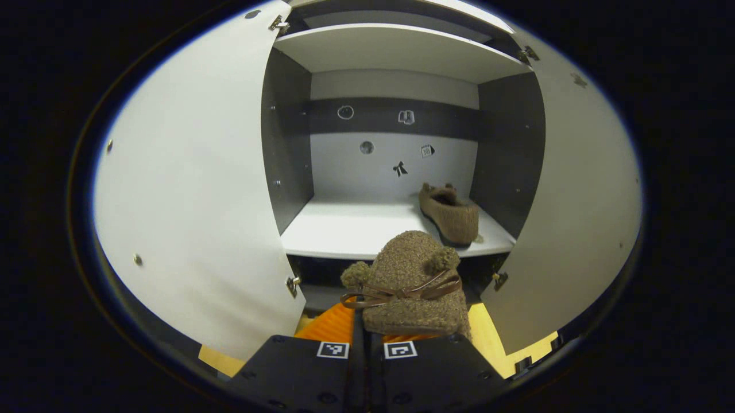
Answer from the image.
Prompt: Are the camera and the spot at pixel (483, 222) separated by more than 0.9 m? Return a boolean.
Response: False

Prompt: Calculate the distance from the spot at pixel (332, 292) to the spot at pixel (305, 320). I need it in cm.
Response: My estimate is 17.3 cm.

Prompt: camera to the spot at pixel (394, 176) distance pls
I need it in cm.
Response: 52.4 cm or so.

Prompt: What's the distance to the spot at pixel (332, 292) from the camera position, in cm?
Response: It's about 41.7 cm away.

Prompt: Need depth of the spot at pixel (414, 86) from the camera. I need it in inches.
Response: 15.4 in.

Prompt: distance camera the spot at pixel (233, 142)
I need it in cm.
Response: Depth: 16.0 cm.

